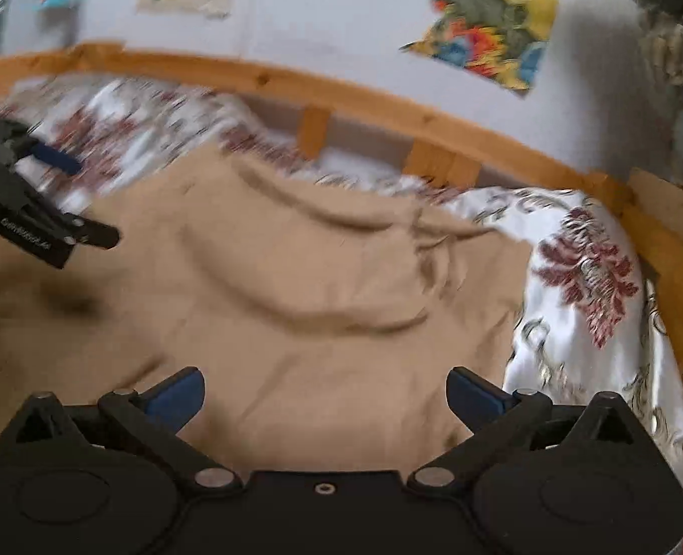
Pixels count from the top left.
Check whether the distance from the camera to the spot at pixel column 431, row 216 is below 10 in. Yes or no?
No
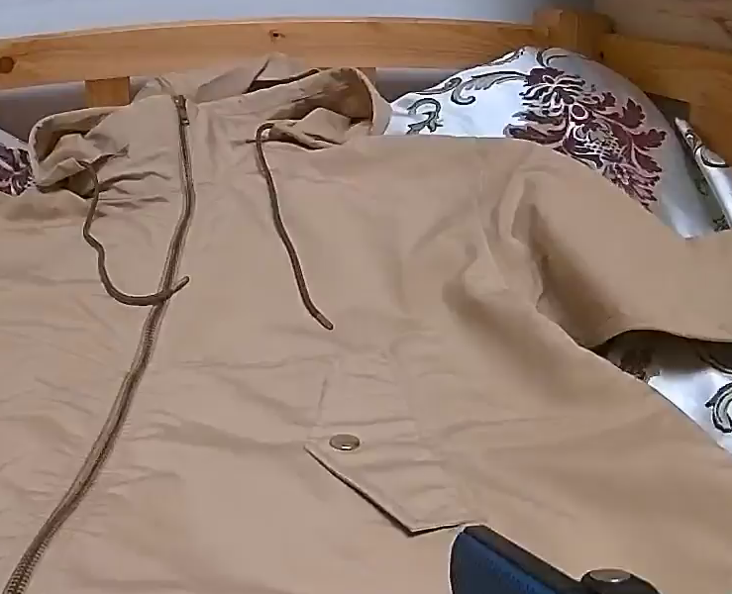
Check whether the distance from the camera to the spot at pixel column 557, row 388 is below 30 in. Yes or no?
Yes
